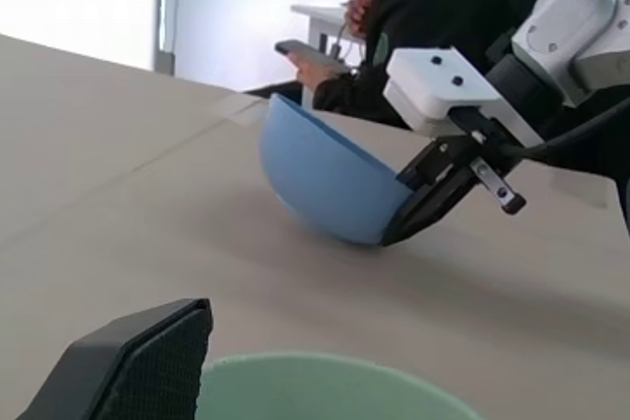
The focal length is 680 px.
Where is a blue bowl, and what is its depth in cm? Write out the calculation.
Pixel: (335, 186)
Opposite edges: (262, 137), (387, 222)
Span in the image = √((387 − 262)² + (222 − 137)²) = 151 px
True span ≈ 10.0 cm
Depth = focal length × true span / span in the image = 680 × 10.0 / 151 = 45.0 cm
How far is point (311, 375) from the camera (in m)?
0.234
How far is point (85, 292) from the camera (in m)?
0.361
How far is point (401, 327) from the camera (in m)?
0.387
